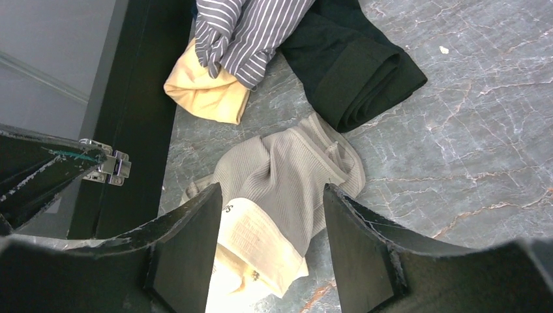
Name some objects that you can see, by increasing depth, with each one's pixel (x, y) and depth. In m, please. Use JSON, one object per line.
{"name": "light yellow cloth", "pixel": [254, 261], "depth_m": 0.185}
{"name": "beige ribbed cloth", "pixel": [272, 185], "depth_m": 0.217}
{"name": "black folded cloth", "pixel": [350, 74], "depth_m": 0.250}
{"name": "gray striped cloth", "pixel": [241, 37], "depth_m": 0.270}
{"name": "light yellow cloth", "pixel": [222, 98], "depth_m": 0.315}

